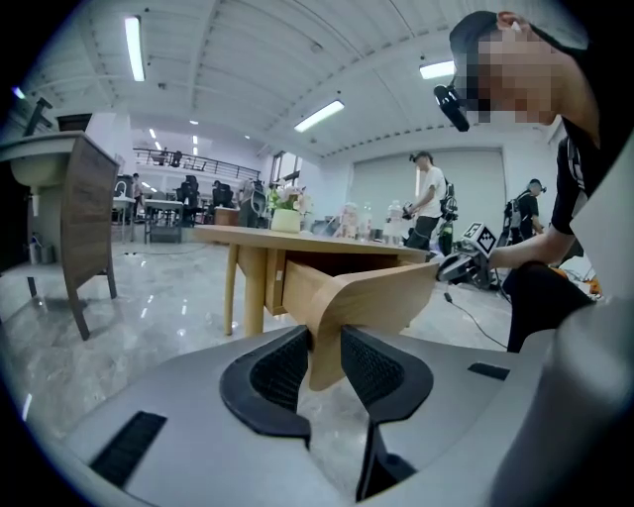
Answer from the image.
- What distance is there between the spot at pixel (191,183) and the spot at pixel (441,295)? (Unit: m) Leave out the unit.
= 4.92
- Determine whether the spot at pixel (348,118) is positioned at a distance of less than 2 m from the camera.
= no
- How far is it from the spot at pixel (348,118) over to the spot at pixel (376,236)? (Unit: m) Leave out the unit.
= 2.68
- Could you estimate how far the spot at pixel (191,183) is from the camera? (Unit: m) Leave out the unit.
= 2.64
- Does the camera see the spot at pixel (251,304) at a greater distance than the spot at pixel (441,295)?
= no
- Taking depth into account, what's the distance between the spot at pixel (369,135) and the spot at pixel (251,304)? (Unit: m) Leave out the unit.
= 4.04
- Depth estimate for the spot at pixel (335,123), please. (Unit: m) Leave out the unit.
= 2.63
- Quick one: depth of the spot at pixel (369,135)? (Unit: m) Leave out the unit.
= 2.86
